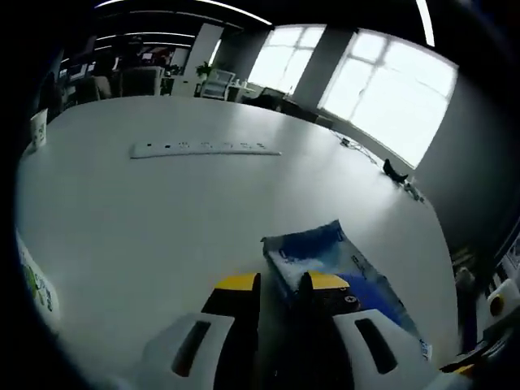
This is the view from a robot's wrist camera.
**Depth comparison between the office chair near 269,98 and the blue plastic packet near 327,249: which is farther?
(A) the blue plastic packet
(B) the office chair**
B

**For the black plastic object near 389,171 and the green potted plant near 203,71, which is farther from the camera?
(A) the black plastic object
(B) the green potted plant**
B

